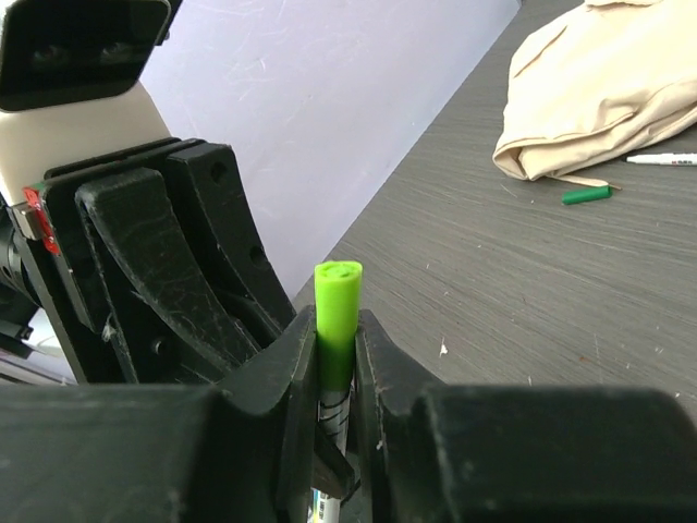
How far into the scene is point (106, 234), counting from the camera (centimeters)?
11.7 centimeters
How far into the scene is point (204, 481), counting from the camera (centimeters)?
3.6 centimeters
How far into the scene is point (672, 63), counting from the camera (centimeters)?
37.8 centimeters
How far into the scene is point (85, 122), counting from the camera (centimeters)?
13.1 centimeters
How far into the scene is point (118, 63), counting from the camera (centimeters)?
12.4 centimeters
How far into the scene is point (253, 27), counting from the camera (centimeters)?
61.8 centimeters
